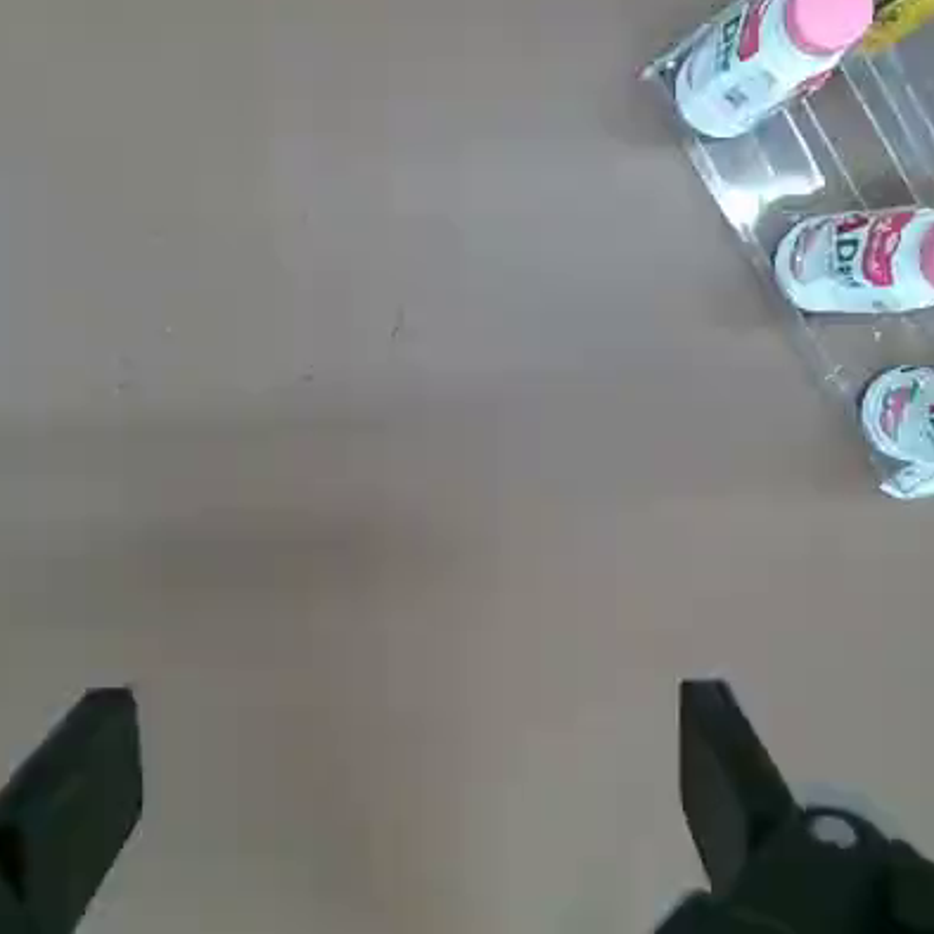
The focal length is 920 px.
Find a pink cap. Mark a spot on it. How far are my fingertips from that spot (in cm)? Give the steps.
Where the fingertips would meet: at (417, 690), depth: about 15.6 cm
Pink cap: at (830, 10), depth: about 44.4 cm
Ahead = object depth - fingertip depth = 44.4 - 15.6 = 28.8 cm
Right of the fingertips: about 18.5 cm
Down from the fingertips: about -22.9 cm
Distance = sqrt(ahead^2 + right^2 + down^2) = sqrt(28.8^2 + 18.5^2 + (-22.9)^2) = 41.2 cm
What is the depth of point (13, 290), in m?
0.643
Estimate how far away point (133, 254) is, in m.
0.643
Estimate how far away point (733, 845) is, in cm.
11.0
